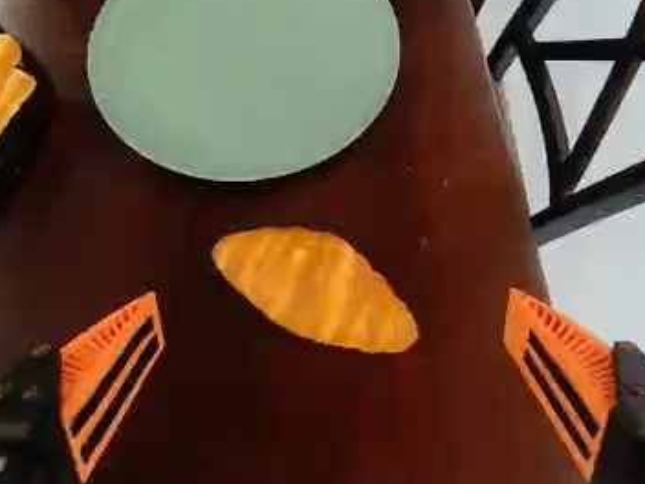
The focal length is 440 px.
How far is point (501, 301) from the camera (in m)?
0.305
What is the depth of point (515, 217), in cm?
32.7
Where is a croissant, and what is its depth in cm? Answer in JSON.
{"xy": [317, 288], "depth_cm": 26.3}
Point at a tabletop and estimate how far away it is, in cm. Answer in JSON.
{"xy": [281, 462], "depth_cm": 26.7}
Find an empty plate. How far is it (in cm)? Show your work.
Location: (244, 55)
Endpoints: (87, 55), (398, 55)
Span in pixels = 398 - 87 = 311 px
Physical span ≈ 25.1 cm
Distance = focal length · physical span / span in pixels = 440 · 25.1 / 311 = 35.5 cm
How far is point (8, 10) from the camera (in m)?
0.390
